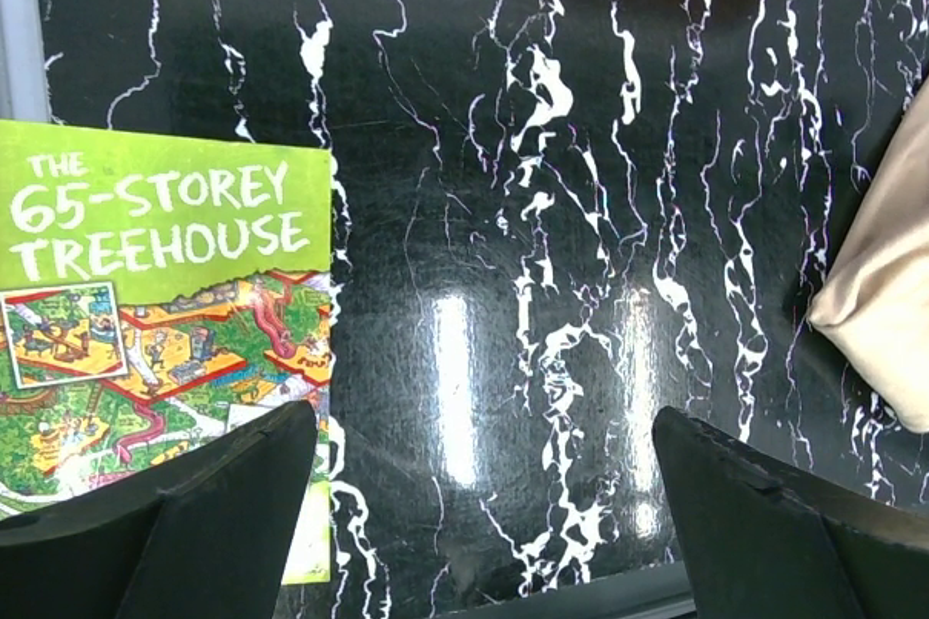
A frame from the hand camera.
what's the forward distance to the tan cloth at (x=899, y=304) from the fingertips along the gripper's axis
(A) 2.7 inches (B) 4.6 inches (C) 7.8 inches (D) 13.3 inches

C

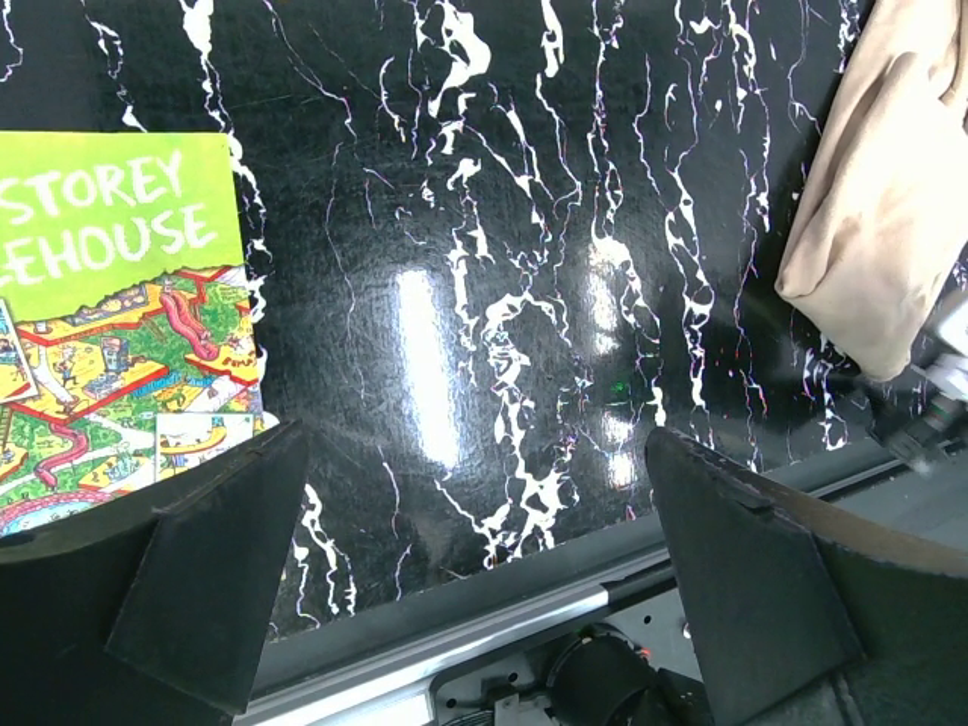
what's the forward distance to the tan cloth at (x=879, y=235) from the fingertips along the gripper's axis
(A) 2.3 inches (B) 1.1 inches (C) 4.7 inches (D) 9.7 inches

D

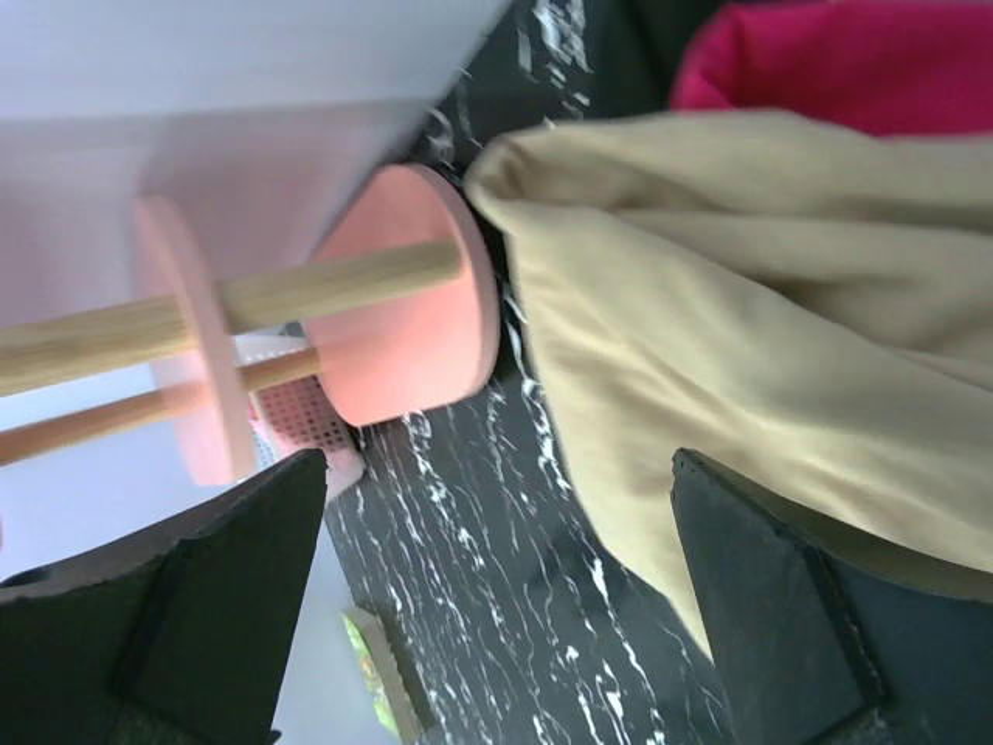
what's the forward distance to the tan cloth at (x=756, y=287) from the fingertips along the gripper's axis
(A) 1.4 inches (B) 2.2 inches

A

